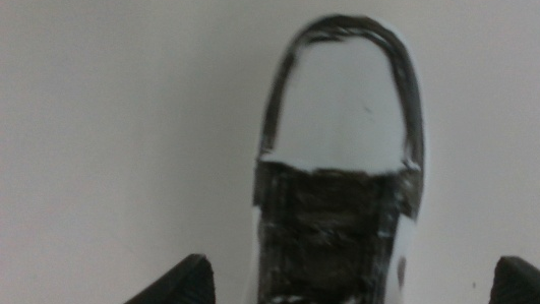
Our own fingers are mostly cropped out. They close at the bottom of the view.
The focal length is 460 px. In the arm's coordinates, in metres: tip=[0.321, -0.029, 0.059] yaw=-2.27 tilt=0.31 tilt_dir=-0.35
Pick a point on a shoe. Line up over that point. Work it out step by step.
Shoe: pixel (341, 159)
Spot straight below the gripper: (347, 294)
Error right in the picture ≈ -0.002 m
Error up in the picture ≈ 0.035 m
Picture right, in the arm's axes = (cos(yaw), sin(yaw)) = (cos(-2.27), sin(-2.27)) = (-0.644, -0.765)
Picture up, in the arm's axes = (-sin(yaw), cos(yaw)) = (0.765, -0.644)
Move = error right × picture right + error up × picture up = -0.002 × (-0.644, -0.765) + 0.035 × (0.765, -0.644) = (0.028, -0.021) m
Goal = tip + move = (0.321, -0.029) + (0.028, -0.021) = (0.349, -0.050) m
Distance to move = √(0.028² + (-0.021)²) = 0.035 m
Lined up already (within 0.02 m)? 0.035 ≥ 0.02, so no
